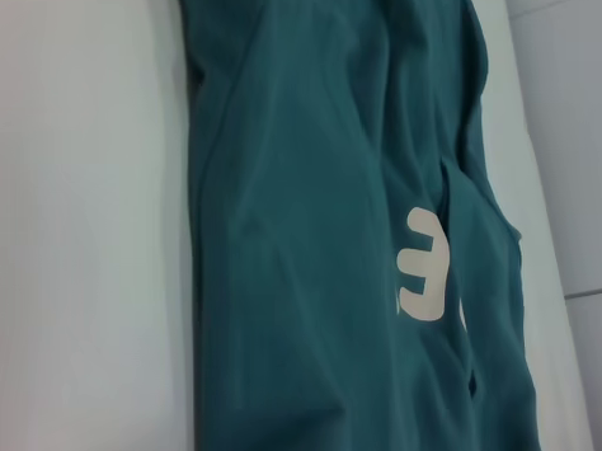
Q1. dist pixel (208, 438) to pixel (202, 95) in centimeters?
A1. 9.9cm.

Q2. How far apart, point to point, are pixel (222, 168) and pixel (418, 84) in centimeters?
A2. 22.2cm.

Q3. Based on this photo, what's the distance between pixel (70, 207) and pixel (290, 165) in centimeters?
A3. 8.9cm.

Q4. With pixel (70, 207) as zero, what's the depth of pixel (582, 408) in centimeters?
A4. 65.2cm.

